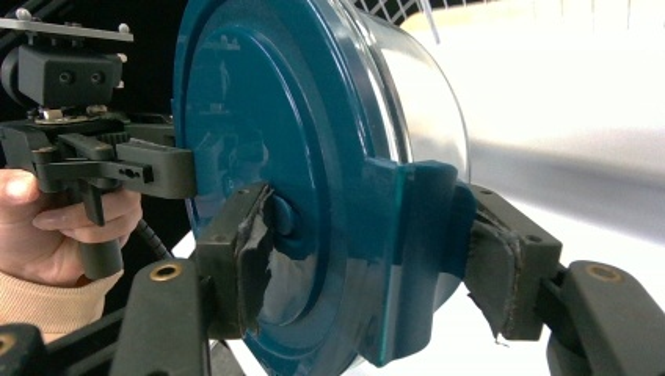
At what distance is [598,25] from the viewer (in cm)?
34.7

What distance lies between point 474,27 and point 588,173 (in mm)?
286

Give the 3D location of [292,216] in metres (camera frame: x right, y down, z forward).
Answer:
(-0.010, 0.008, 0.090)

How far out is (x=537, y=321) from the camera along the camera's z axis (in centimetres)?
7.0

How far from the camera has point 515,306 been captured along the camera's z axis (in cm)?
6.8

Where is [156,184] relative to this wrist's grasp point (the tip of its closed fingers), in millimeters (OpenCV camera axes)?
(-93, -8, 50)

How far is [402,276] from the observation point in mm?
69

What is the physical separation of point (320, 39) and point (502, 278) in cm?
6.5

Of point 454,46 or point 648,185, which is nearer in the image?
point 648,185

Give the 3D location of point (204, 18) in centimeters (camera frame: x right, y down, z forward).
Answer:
(-5.4, -7.2, 14.5)

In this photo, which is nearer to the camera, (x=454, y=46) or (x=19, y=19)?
(x=19, y=19)

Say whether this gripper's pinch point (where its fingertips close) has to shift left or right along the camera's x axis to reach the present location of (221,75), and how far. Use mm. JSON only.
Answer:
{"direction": "left", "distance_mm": 49}

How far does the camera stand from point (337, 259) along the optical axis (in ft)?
0.267

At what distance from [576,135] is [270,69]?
28.4 centimetres

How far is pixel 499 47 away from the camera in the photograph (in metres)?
0.402

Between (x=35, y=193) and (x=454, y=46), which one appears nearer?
(x=35, y=193)

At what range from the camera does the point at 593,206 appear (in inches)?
9.66

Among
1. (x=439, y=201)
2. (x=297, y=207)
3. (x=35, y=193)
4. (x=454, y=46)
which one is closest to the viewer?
(x=439, y=201)

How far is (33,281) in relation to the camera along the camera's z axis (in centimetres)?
23.6

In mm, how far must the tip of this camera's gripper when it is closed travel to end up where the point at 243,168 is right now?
43

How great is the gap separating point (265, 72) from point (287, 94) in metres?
0.013

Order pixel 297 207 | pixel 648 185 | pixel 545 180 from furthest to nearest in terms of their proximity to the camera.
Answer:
pixel 545 180 > pixel 648 185 > pixel 297 207

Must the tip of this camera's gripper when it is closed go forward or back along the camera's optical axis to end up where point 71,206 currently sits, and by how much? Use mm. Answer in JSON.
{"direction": "forward", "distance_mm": 96}

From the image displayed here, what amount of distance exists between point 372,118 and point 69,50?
0.751 ft

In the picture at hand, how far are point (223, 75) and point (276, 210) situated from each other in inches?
2.35

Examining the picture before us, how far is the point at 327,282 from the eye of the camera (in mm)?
86

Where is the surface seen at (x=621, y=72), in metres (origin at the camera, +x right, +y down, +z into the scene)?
(0.251, -0.099, 0.293)
